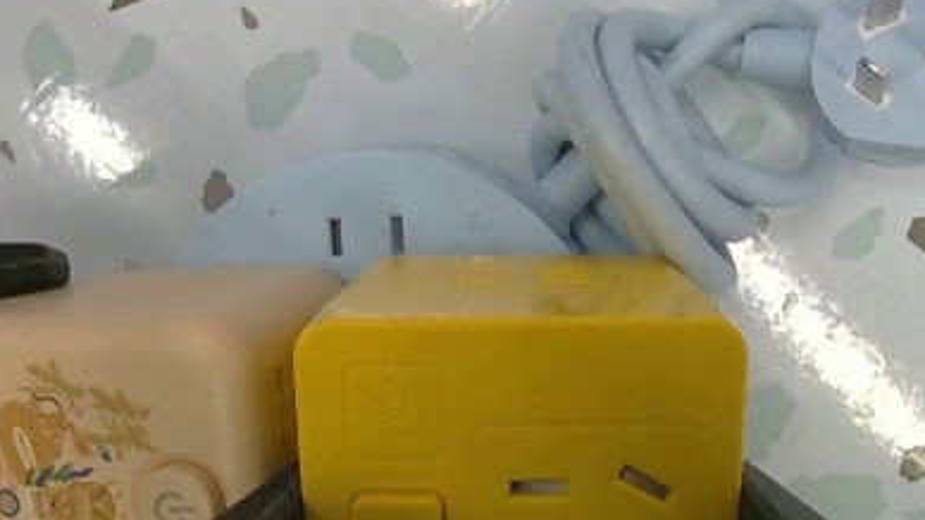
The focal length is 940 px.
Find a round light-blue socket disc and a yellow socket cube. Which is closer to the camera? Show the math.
Round light-blue socket disc: at (382, 218), depth: about 19.3 cm
Yellow socket cube: at (518, 480), depth: about 12.3 cm
Depths: 12.3 < 19.3
Closer: yellow socket cube
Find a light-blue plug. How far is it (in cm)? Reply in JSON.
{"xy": [907, 51], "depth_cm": 19.5}
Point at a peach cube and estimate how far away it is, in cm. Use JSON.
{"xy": [87, 449], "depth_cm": 13.6}
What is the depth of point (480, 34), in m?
0.208
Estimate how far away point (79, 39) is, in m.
0.213
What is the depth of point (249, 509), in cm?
11.7
